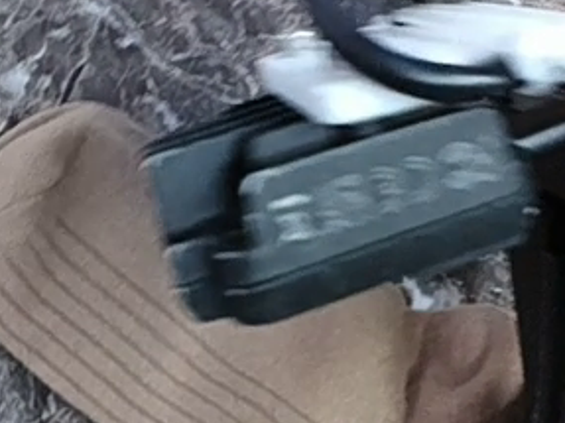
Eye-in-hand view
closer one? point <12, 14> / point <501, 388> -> point <501, 388>
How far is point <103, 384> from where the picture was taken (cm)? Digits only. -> 16.8
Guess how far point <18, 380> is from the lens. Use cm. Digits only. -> 16.5
